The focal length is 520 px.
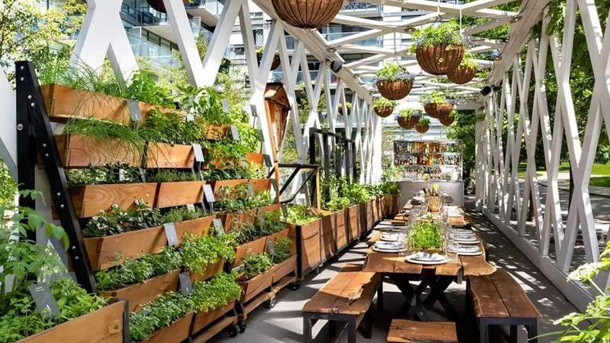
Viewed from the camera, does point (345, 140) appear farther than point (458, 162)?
No

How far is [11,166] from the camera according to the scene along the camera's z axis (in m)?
2.81

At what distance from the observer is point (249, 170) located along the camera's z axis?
504 cm

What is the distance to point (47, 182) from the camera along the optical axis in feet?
9.26

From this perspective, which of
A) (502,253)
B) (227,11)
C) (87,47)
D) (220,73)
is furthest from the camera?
(220,73)

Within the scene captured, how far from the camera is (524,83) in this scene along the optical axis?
314 inches

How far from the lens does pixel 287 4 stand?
4.07 metres

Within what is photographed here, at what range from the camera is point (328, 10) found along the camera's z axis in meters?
4.13

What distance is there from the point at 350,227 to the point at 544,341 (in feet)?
17.8

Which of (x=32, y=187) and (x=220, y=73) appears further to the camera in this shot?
(x=220, y=73)

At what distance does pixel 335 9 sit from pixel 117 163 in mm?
2083

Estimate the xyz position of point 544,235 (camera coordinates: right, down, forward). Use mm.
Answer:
(3296, 884, 7012)

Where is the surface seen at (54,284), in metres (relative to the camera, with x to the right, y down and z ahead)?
(-1.18, 0.54, 2.53)

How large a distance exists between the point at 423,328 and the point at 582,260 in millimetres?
5198

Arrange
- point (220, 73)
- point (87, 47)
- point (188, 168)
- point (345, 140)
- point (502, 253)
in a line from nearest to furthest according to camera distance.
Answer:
point (87, 47)
point (188, 168)
point (502, 253)
point (345, 140)
point (220, 73)

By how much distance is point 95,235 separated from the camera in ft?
9.83

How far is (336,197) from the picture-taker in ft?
31.6

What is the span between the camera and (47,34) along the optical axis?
33.1ft

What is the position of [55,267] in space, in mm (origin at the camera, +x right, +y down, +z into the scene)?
(-1120, 430, 2407)

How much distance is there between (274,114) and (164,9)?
6.35 feet

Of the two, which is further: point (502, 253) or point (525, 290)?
point (502, 253)

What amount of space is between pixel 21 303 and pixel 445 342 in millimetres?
2258

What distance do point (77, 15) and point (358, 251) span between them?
9.71 metres
